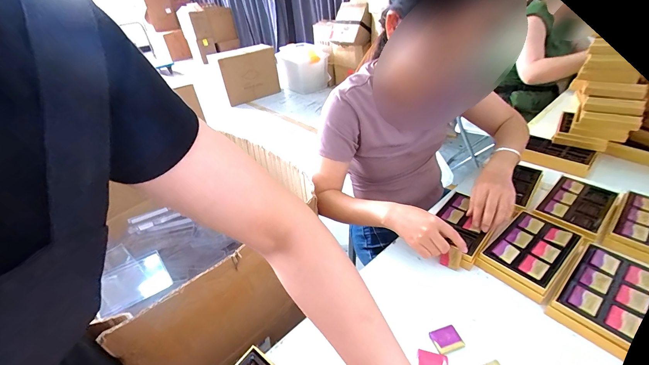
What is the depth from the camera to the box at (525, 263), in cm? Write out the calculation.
Edges: (486, 247), (556, 290)
Physical size across the line of sight ≈ 14.2 cm
Apparent size = √((556 − 486)² + (290 − 247)²) = 82 px
Focal length ≈ 290 px
Depth = focal length × physical size / apparent size = 290 × 14.2 / 82 = 50.2 cm
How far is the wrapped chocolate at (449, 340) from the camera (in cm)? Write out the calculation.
Edges: (433, 344), (459, 334)
Physical size across the line of sight ≈ 3.9 cm
Apparent size = √((459 − 433)² + (344 − 334)²) = 28 px
Depth = focal length × physical size / apparent size = 290 × 3.9 / 28 = 40.4 cm
